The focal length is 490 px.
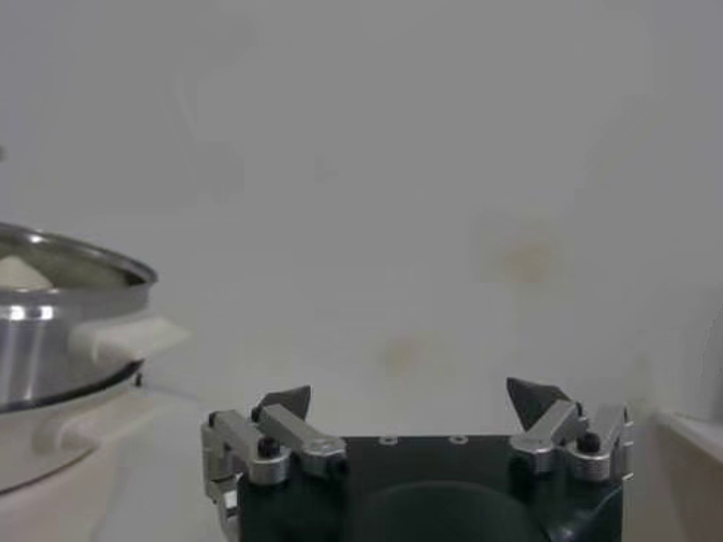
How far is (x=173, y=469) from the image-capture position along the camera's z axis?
53.2cm

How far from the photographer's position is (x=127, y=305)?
1.194 feet

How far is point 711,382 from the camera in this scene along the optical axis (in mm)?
696

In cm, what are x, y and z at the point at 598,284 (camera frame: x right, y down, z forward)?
(35.0, 2.1, 69.5)

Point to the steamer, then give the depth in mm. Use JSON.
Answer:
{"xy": [2, 346], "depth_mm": 286}

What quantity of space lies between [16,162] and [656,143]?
36.05 inches

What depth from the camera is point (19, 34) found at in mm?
705

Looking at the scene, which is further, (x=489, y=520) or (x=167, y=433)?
(x=167, y=433)

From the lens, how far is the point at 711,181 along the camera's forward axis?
2.221ft

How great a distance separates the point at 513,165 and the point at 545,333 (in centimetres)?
25.1

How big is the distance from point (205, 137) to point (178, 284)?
0.215 meters

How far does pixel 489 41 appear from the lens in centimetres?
67.9

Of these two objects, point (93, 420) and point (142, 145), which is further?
point (142, 145)

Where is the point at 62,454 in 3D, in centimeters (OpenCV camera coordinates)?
(-19.6, 12.1, 32.6)

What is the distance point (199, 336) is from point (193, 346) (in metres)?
0.018

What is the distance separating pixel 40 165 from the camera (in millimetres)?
715

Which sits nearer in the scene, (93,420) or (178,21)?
(93,420)

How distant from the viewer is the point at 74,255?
1.611ft
